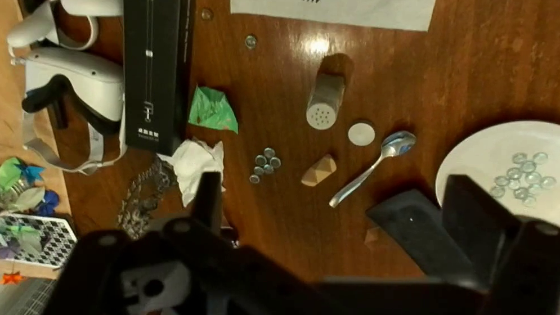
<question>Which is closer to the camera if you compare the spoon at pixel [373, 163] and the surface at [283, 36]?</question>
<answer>The surface at [283, 36]</answer>
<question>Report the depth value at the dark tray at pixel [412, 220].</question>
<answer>71.9 centimetres</answer>
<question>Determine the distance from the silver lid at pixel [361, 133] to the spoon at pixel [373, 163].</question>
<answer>6.5 centimetres</answer>
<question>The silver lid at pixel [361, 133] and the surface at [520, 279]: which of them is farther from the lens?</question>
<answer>The silver lid at pixel [361, 133]</answer>
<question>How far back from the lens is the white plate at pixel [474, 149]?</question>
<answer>63.8 centimetres</answer>
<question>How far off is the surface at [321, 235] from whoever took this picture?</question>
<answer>81.9 centimetres</answer>
